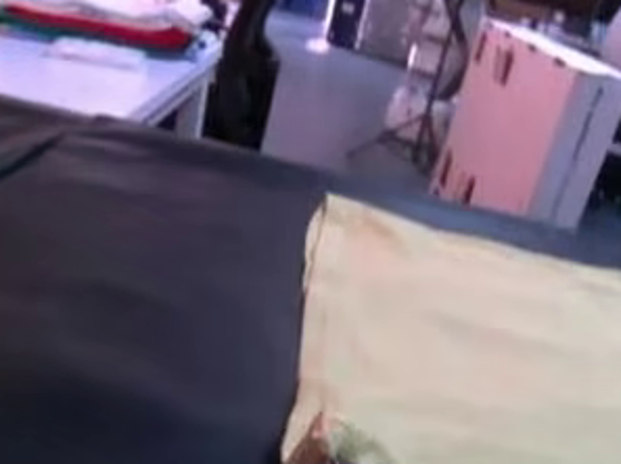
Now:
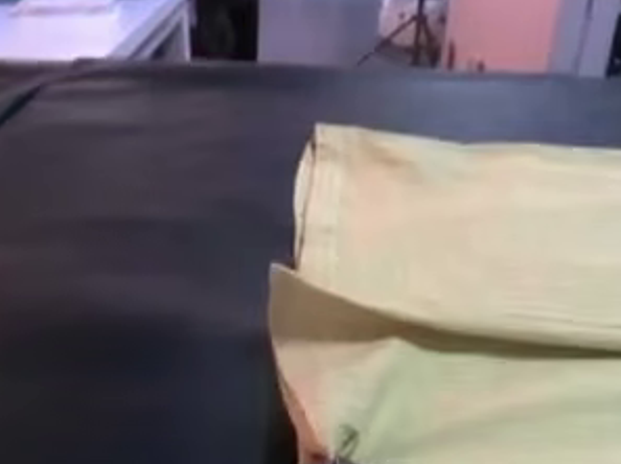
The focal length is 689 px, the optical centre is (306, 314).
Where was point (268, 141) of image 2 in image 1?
[261, 235]
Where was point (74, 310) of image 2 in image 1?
[54, 372]
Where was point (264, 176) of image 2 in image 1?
[251, 270]
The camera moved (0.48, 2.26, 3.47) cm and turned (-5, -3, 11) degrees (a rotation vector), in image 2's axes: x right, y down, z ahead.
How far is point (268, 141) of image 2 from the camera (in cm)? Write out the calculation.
Same point in image 1: (261, 235)
Lens distortion: small
Without the rotation = (261, 235) rotated by (5, 3, -11) degrees = (276, 181)
Parallax in y = 181 - 141 = 40 px
Pixels from centre = 181 - 314 = -133 px
Depth = (focal length · move down - pixels from centre · move ahead) / parallax = (689 · 2.26 - (-133) · 3.47) / 40 = (1557.14 - (-461.51)) / 40 = 2018.65 / 40 = 50.5 cm
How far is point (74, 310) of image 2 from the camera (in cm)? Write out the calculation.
Same point in image 1: (54, 372)
Lens distortion: small
Without the rotation = (54, 372) rotated by (5, 3, -11) degrees = (105, 354)
Parallax in y = 354 - 310 = 44 px
Pixels from centre = 354 - 314 = 40 px
Depth = (focal length · move down - pixels from centre · move ahead) / parallax = (689 · 2.26 - 40 · 3.47) / 44 = (1557.14 - 138.8) / 44 = 1418.34 / 44 = 32.2 cm
